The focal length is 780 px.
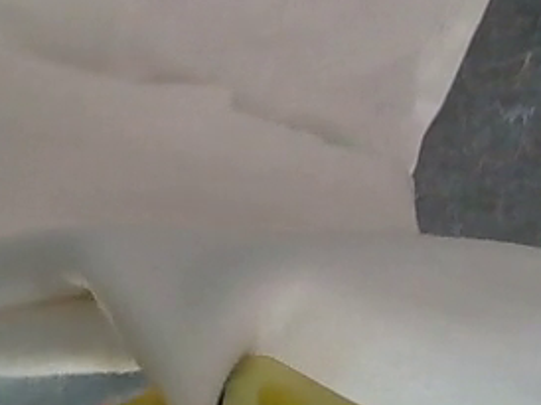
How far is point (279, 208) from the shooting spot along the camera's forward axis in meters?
0.288

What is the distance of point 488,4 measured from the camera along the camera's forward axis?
37.6 centimetres

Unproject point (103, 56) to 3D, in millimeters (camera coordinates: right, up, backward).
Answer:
(-53, 46, -239)

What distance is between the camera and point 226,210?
269 mm

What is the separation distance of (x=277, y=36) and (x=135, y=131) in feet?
0.240

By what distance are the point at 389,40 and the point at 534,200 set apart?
0.586 ft

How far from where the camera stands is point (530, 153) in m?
0.442

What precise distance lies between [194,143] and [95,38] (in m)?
0.051

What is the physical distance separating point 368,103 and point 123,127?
12.6cm

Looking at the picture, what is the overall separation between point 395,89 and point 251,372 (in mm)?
264

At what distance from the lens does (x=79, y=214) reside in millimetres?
230

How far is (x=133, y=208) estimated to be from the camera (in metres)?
0.243

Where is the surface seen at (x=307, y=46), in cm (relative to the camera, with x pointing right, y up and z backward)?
(1.4, 6.1, -30.0)

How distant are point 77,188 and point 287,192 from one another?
8.9 cm

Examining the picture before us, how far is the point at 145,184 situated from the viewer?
24.8 cm

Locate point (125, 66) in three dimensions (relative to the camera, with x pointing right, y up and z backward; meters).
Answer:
(-0.047, 0.044, -0.246)

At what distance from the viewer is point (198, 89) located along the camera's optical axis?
267 millimetres

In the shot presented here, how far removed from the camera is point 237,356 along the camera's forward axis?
3.82 inches
